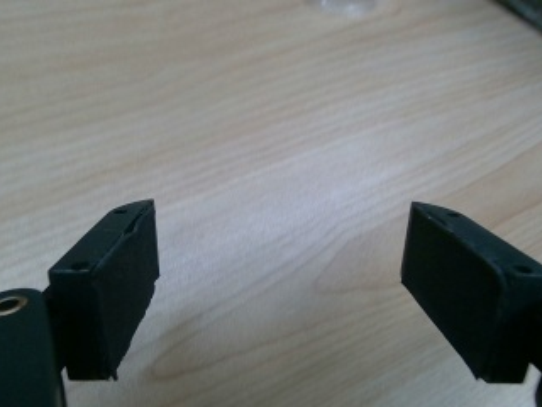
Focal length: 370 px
- estimated depth of the surface at x=151, y=75 (millimeters): 178
- estimated depth of the surface at x=314, y=124 (millimeters): 172
- estimated depth of the surface at x=21, y=60 (millimeters): 173
- estimated depth of the surface at x=434, y=41 (millimeters): 221
- estimated depth of the surface at x=17, y=36 (millimeters): 182
- estimated depth of the surface at x=9, y=66 (millimeters): 169
- distance camera to the surface at x=110, y=160 (millimeters): 147
